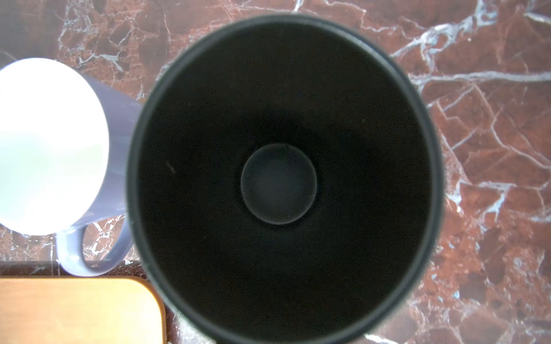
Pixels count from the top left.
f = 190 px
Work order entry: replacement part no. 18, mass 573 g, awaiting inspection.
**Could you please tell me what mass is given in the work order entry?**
The mass given is 573 g.

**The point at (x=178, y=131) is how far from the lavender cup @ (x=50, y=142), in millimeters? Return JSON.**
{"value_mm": 84}

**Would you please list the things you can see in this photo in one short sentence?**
I can see a large black cup-like container, a pale lavender mug, part of a tan item with a rounded corner, and a reddish-brown marbled surface.

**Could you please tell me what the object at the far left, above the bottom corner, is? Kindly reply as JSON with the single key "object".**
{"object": "mug"}

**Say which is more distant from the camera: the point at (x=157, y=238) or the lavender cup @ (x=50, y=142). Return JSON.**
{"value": "lavender cup @ (x=50, y=142)"}

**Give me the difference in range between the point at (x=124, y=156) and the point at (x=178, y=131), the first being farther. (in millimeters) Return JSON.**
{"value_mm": 36}

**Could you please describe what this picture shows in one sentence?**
The picture looks down into a dark, round, open container on a reddish-brown marbled surface, with a light purple mug and the corner of a tan object to its left.

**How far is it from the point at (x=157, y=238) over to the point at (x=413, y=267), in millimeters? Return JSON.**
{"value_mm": 74}

